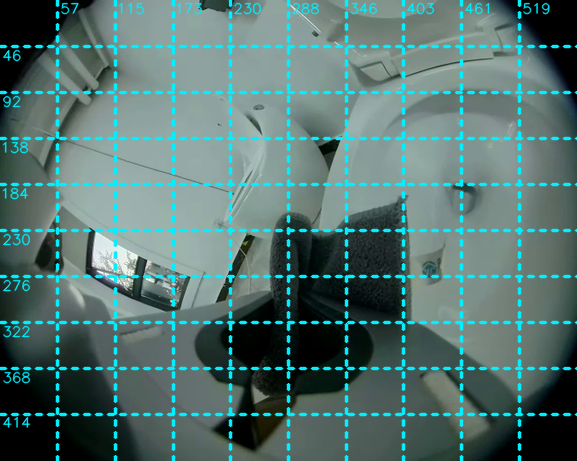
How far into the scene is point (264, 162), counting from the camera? Maybe 53.5 cm.
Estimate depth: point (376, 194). Maybe 16.8 cm.
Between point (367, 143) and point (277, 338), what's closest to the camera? The nearer one is point (277, 338).
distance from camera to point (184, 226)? Looks like 110.1 cm.
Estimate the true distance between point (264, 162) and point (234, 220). About 28.9 cm apart.
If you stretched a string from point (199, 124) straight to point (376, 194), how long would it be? Roughly 149.9 cm.
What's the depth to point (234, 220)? 60.5 cm from the camera.
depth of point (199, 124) The camera is 93.6 cm from point (199, 124).
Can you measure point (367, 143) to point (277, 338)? ~25.6 cm
